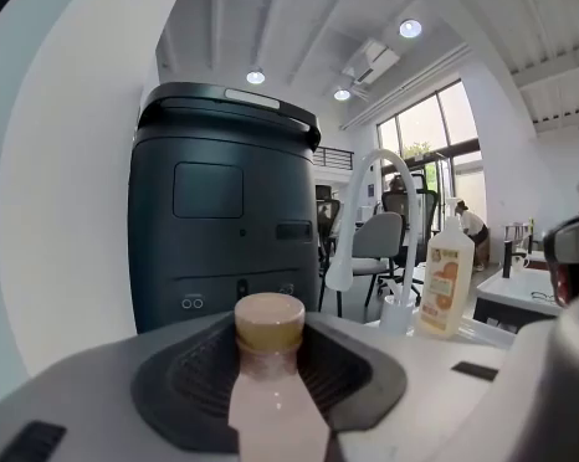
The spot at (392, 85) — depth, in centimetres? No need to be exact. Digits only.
414

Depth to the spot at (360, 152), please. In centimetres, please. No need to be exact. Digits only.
621

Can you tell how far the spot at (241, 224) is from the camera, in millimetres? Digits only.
415

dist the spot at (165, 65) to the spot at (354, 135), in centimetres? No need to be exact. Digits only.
641

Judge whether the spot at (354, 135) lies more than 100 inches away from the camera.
Yes.

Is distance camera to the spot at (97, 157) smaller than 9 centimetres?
No.

